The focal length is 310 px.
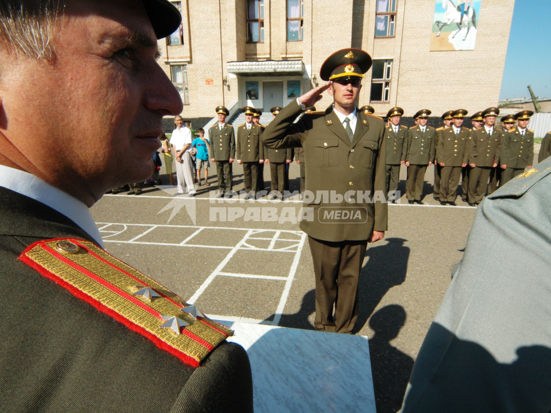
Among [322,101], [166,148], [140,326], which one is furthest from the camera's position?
[322,101]

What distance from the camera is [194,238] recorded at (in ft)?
18.0

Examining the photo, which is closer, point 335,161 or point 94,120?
point 94,120

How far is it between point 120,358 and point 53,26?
613 mm

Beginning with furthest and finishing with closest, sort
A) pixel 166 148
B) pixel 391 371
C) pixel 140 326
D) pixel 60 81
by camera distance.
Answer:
pixel 166 148 > pixel 391 371 > pixel 60 81 > pixel 140 326

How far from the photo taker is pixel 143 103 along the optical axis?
0.76 m

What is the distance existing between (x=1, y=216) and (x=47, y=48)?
0.32 meters

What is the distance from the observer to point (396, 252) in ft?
15.8

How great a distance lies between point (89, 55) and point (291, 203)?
7.19 metres

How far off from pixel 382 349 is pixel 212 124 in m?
15.9

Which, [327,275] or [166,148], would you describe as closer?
[327,275]

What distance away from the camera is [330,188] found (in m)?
2.83

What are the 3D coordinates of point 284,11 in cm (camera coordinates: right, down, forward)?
(57, -1163, 1870)

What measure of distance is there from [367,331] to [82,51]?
3105mm

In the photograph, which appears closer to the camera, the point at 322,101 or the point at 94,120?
the point at 94,120

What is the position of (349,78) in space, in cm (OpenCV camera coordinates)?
(63, -109, 268)

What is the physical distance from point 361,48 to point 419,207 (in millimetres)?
14028

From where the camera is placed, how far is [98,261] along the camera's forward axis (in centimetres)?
62

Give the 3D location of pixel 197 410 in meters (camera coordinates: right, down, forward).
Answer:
(-0.11, 0.28, 0.43)

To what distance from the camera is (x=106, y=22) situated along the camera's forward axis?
0.65 meters

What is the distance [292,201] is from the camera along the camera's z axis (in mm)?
8061

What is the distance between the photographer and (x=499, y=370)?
0.67 metres

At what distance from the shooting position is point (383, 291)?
3.72 m
